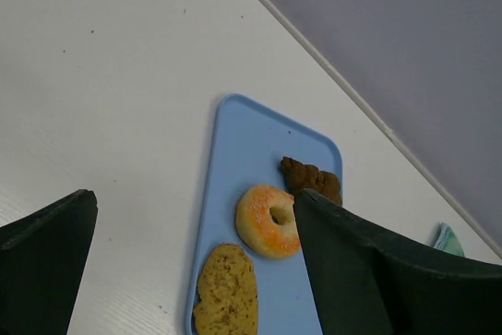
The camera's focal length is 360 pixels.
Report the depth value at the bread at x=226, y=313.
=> 34.6cm.
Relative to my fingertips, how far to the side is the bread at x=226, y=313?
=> 2.2cm right.
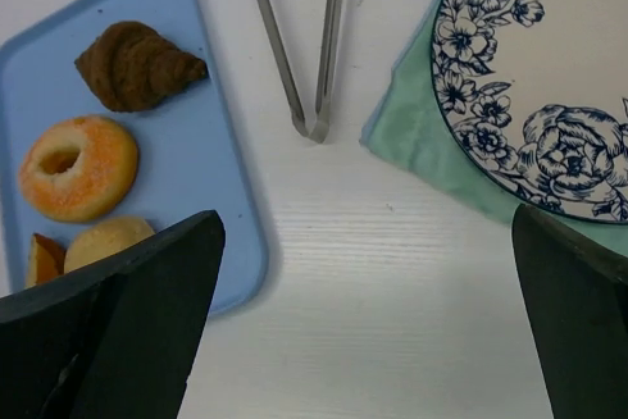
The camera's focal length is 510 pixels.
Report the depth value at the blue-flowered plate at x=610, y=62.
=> 30.6cm.
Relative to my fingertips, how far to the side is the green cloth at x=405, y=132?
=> 2.0cm right.
